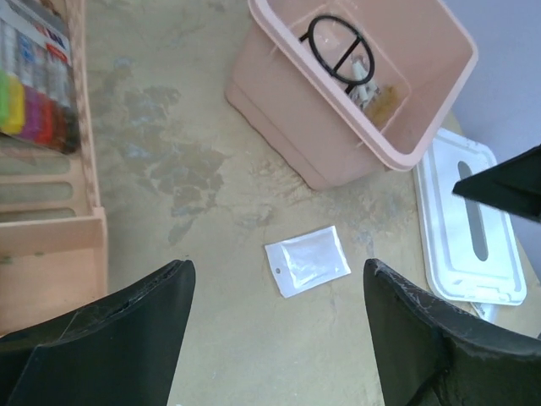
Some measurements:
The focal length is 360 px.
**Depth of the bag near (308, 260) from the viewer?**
about 16.0 inches

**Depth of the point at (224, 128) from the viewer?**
about 16.5 inches

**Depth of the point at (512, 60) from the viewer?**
about 22.6 inches

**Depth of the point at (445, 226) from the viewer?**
about 20.4 inches

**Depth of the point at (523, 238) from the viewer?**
about 25.2 inches

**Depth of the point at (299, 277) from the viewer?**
about 15.6 inches

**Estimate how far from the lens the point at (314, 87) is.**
about 12.2 inches

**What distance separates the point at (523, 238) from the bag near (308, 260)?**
about 19.3 inches

